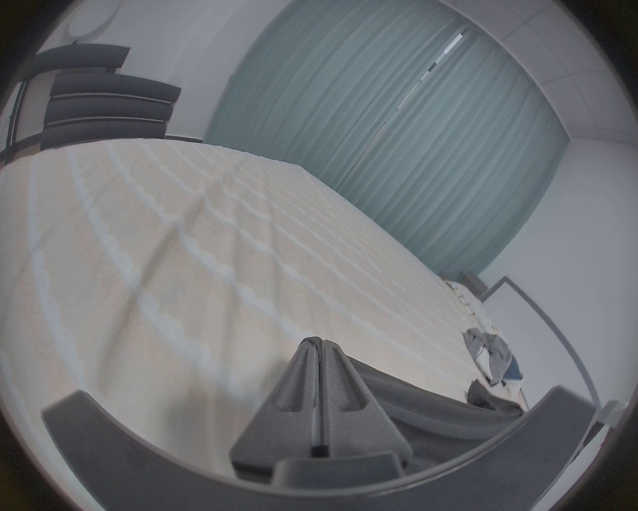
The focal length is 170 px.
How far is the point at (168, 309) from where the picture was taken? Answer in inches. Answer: Maybe 4.2 inches.
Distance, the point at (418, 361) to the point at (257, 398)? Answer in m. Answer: That's roughly 0.271 meters.
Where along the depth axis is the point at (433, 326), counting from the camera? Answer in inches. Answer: Estimated at 15.3 inches.
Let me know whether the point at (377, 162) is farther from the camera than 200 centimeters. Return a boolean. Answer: False
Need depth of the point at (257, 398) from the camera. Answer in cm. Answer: I'd estimate 10.0 centimeters.
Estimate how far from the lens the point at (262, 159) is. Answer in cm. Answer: I'd estimate 66.1 centimeters.
